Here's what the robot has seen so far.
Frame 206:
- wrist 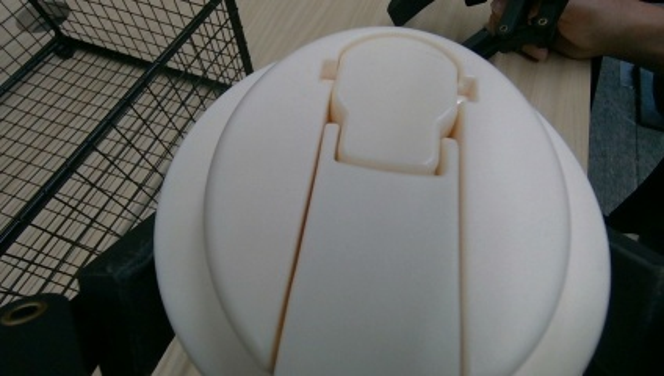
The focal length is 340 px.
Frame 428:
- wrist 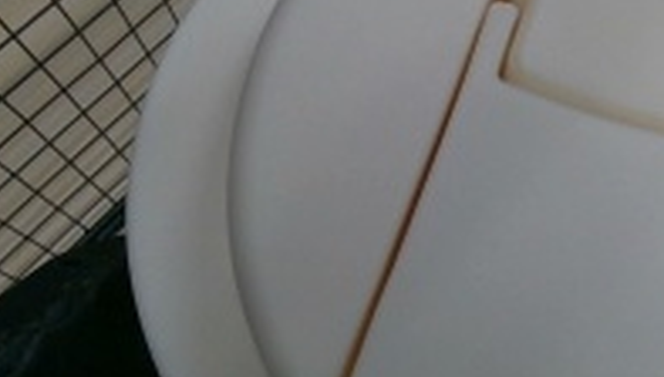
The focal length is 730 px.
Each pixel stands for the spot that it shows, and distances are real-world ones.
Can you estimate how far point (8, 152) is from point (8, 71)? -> About 3.5 centimetres.
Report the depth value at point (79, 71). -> About 29.9 centimetres.
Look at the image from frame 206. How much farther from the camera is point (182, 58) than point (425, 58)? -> About 24.5 centimetres.
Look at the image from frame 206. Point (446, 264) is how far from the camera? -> About 5.2 centimetres.
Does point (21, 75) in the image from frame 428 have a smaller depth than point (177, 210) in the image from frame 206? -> No.
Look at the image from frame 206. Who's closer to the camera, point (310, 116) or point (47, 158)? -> Point (310, 116).
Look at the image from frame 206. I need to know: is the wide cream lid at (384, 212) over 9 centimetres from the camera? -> No.
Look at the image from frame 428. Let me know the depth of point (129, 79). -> About 29.5 centimetres.
